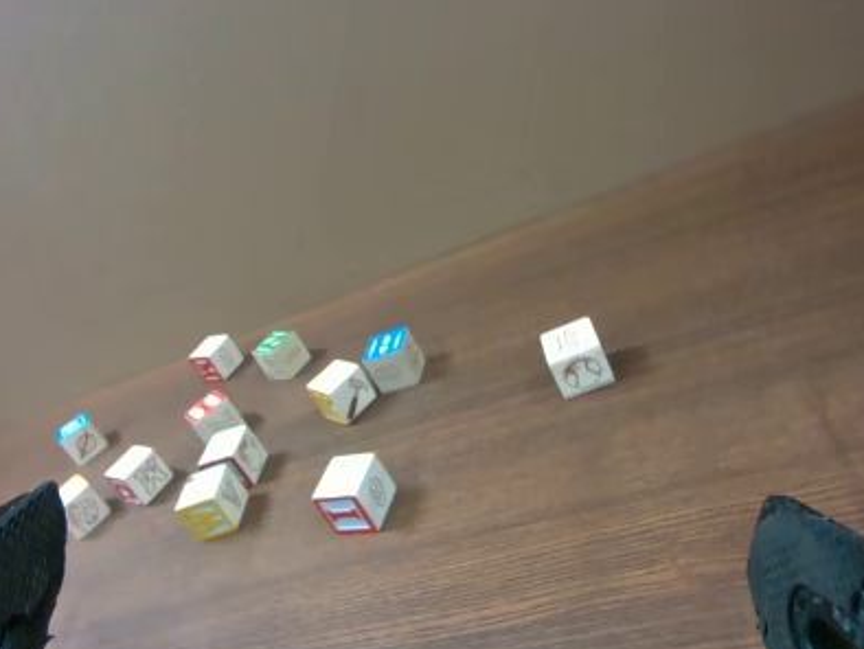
<question>Would pulling the blue-faced cube seen at (393, 358) toward the yellow-faced cube seen at (211, 501) mean dragging it to the left in the image?</question>
<answer>Yes.</answer>
<question>Would the yellow-faced cube seen at (211, 501) be on the right or left hand side of a person looking over the camera's shoulder?</question>
<answer>Left.</answer>
